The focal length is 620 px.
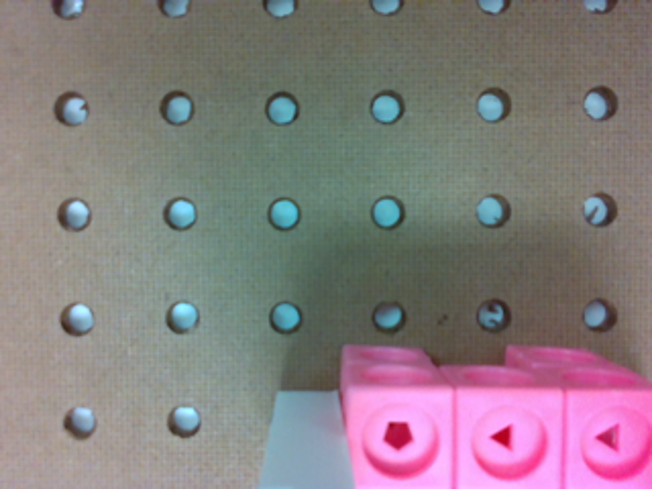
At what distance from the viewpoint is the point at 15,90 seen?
0.147m

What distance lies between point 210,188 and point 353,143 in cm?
3.5

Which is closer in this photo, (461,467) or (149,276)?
(461,467)

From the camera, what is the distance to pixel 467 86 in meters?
0.147

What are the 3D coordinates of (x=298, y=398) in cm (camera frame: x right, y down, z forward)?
(-0.7, 3.6, 14.4)

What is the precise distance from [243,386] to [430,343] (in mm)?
46

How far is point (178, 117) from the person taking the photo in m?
0.149

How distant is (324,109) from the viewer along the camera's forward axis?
0.482 feet

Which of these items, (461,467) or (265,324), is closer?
(461,467)

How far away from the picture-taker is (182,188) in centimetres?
14.7

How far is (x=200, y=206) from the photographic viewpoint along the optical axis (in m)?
0.148

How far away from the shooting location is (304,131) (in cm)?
14.7

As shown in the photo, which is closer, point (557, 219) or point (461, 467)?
point (461, 467)

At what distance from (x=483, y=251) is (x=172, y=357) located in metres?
0.078

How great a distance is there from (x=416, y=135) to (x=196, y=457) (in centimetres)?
9.2

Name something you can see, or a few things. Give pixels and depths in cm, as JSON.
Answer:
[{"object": "pink block", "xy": [498, 428], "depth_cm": 11.6}]

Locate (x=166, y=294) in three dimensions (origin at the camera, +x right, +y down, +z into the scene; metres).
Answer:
(-0.038, 0.012, 0.148)

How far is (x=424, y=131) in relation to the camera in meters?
0.147
